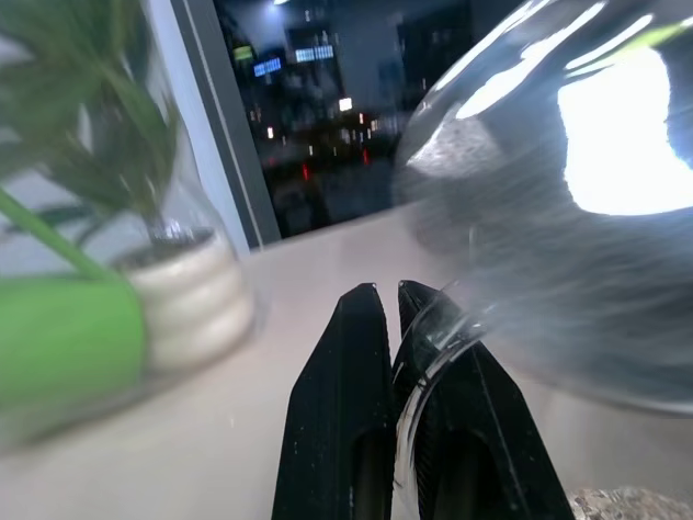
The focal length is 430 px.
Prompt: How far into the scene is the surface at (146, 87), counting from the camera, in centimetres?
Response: roughly 23.1 cm

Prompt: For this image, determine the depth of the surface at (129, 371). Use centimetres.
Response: roughly 22.8 cm

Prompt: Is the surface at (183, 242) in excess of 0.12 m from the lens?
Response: yes

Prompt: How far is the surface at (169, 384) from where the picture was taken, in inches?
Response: roughly 10.5 in

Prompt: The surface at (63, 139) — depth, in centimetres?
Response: roughly 20.3 cm

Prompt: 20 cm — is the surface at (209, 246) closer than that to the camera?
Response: no

